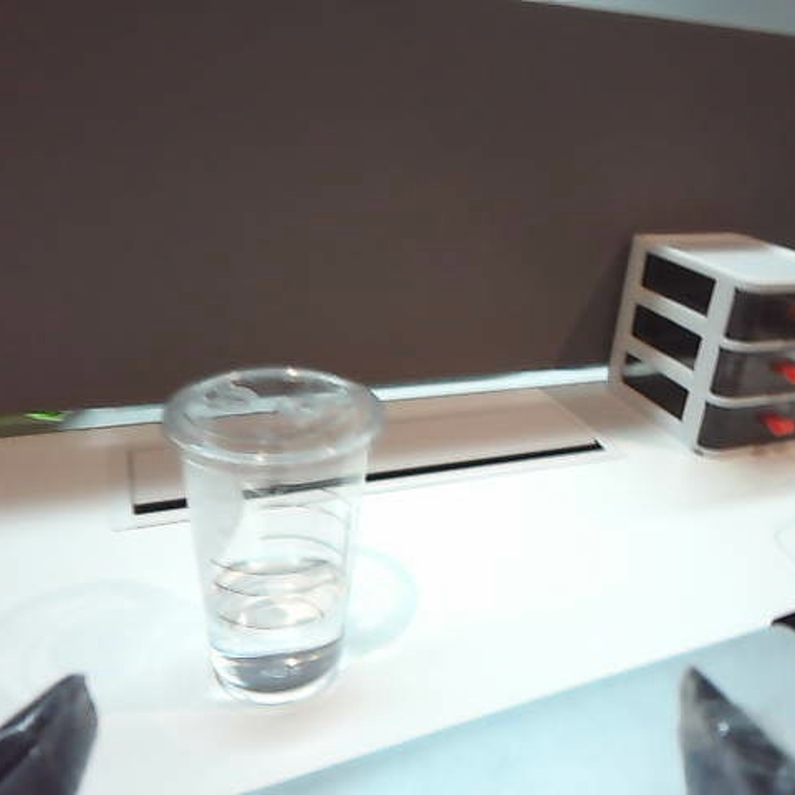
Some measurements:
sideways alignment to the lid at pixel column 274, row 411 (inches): 2.9 left
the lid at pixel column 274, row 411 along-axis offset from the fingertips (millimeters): 222
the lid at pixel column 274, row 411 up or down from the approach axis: down
